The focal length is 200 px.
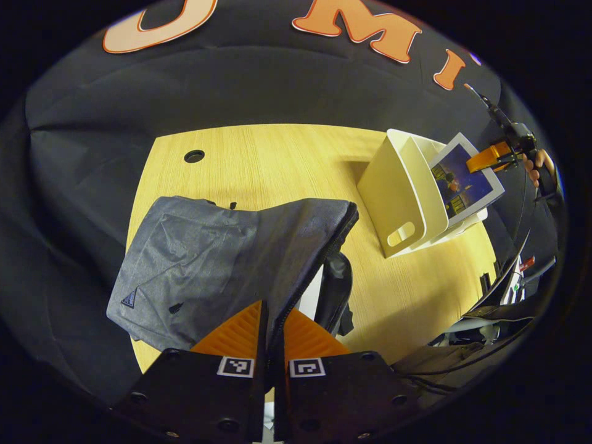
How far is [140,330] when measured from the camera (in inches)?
7.78

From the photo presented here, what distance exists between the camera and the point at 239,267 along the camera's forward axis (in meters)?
0.306

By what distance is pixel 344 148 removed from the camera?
58.9 cm

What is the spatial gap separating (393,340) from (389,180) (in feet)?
1.283

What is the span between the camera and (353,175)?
52.9cm

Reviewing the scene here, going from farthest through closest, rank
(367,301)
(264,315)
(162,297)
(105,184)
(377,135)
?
(377,135), (105,184), (367,301), (162,297), (264,315)

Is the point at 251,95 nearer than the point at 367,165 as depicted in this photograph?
Yes

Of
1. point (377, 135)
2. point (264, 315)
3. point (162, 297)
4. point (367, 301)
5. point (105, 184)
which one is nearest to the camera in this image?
point (264, 315)

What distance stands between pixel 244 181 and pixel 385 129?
2.176 feet

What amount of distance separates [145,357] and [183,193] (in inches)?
16.70

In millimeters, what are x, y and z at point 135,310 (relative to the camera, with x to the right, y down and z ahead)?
(-259, 170, 215)

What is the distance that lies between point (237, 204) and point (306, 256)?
32.1 cm

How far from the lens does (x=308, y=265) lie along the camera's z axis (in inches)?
4.73

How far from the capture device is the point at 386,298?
36.8cm

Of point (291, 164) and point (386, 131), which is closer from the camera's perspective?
point (291, 164)

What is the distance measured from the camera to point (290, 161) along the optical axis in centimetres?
50.9

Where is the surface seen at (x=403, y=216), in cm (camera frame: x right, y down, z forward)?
(21.4, -1.2, 34.9)

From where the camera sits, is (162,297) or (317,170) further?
(317,170)

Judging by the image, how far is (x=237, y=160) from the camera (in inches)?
18.79

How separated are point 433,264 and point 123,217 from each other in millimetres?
1039

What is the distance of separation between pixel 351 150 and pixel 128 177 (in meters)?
0.780

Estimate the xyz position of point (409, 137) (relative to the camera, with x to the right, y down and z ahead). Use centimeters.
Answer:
(28.2, -22.6, 37.7)

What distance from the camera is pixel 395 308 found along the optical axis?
360 mm
